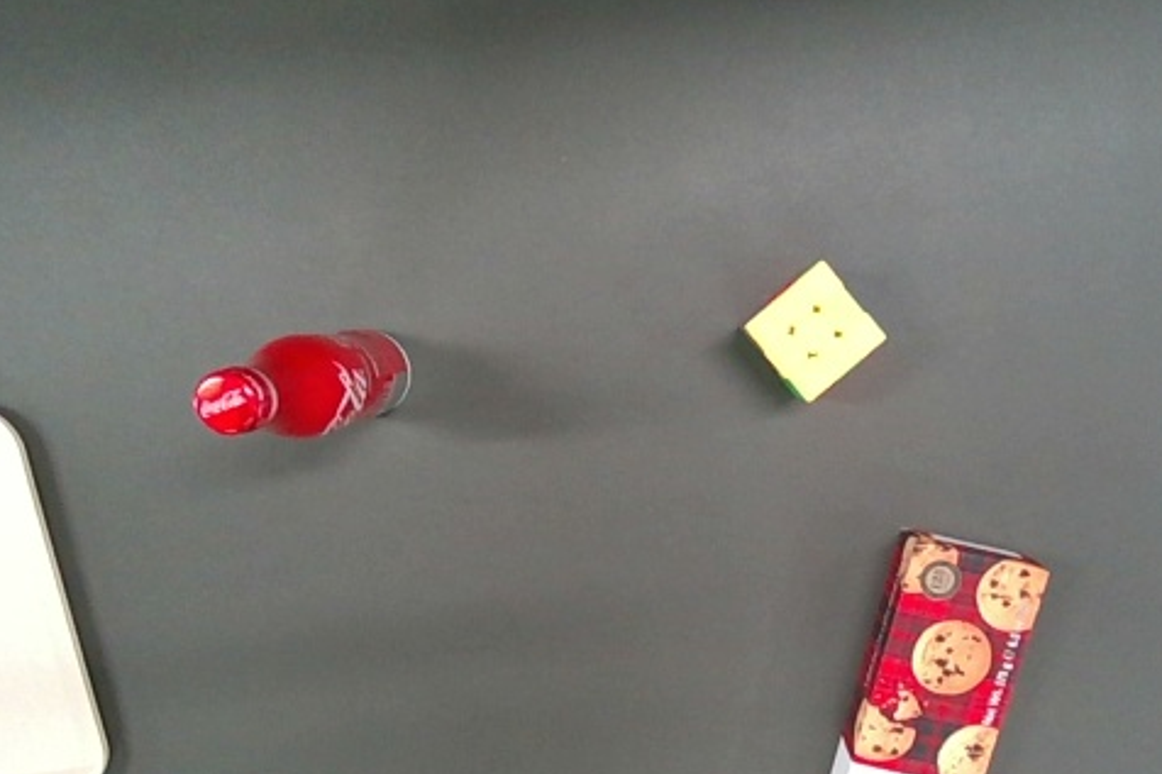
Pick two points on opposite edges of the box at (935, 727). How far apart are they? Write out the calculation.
Physical size ≈ 9.0 cm
Edges: (856, 703), (994, 745)
Size in the image = √((994 − 856)² + (745 − 703)²) = 144 px
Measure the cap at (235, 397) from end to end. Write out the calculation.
Physical size ≈ 2.8 cm
Edges: (235, 367), (235, 433)
Size in the image = 433 − 367 = 66 px
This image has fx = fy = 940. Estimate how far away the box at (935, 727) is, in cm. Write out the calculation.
Distance from the camera = focal length × physical size / size in the image = 940 × 9.0 / 144 = 58.8 cm
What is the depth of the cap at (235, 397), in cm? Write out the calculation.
Distance from the camera = focal length × physical size / size in the image = 940 × 2.8 / 66 = 39.9 cm
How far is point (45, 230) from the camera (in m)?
0.558
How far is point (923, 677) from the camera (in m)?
0.573
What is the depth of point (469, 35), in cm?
53.9
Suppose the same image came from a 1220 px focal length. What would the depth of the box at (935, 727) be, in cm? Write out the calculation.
Distance from the camera = focal length × physical size / size in the image = 1220 × 9.0 / 144 = 76.2 cm
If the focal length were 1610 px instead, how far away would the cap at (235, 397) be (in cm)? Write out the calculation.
Distance from the camera = focal length × physical size / size in the image = 1610 × 2.8 / 66 = 68.3 cm
